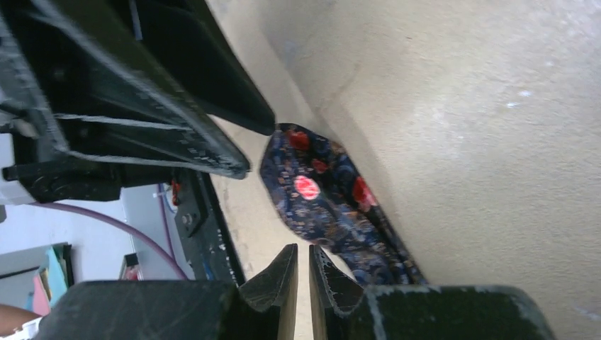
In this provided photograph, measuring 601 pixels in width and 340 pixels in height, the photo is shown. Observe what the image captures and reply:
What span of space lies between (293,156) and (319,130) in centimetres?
4.3

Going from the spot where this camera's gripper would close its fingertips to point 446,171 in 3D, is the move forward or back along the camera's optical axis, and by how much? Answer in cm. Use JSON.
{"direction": "back", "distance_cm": 1.9}

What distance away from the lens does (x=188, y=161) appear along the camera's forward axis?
0.146m

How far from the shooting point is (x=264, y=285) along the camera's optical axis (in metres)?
0.086

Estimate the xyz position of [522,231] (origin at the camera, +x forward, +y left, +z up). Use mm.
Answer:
(108, -77, -21)

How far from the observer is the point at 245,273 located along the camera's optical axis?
294 mm

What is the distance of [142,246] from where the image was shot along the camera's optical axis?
0.660 metres

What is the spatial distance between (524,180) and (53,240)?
2.895 metres

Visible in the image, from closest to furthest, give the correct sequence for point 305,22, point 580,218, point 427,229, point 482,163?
1. point 580,218
2. point 482,163
3. point 427,229
4. point 305,22

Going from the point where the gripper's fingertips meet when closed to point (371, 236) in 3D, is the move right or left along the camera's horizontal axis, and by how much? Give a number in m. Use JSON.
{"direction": "right", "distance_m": 0.033}

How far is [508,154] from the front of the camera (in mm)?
109

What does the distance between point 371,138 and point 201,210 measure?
0.245 meters

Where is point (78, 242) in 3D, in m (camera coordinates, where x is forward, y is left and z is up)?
(2.188, 1.639, -0.494)

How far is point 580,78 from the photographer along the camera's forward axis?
0.091 meters

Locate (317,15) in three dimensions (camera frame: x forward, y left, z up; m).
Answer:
(0.176, -0.007, 0.091)

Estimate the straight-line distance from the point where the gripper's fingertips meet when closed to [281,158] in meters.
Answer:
0.046

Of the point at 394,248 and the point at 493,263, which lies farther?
the point at 394,248

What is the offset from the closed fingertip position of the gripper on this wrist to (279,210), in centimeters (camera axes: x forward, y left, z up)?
(1.6, 1.2, 1.7)

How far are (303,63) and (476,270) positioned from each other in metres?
0.145

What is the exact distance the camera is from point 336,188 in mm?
158

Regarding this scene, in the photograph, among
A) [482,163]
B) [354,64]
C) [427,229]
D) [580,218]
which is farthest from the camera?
[354,64]

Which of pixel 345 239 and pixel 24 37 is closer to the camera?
pixel 24 37

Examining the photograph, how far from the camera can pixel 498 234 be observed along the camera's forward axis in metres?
0.114

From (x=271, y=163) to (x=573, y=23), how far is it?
0.420ft

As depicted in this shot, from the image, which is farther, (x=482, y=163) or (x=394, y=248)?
(x=394, y=248)

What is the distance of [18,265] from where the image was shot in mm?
2144

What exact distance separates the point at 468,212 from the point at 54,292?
2827mm
